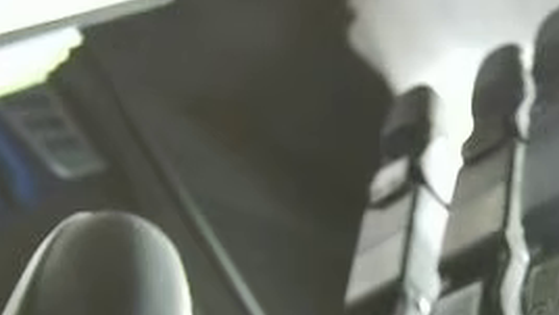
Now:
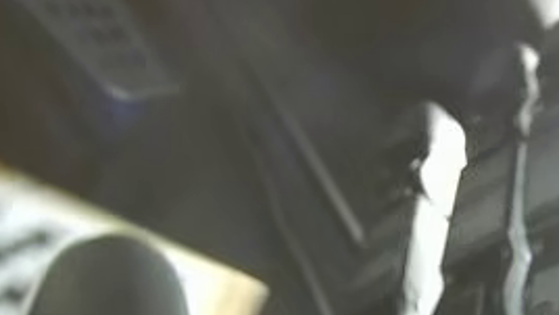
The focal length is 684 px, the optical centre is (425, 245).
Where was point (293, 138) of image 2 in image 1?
[183, 206]
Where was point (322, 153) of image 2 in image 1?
[211, 219]
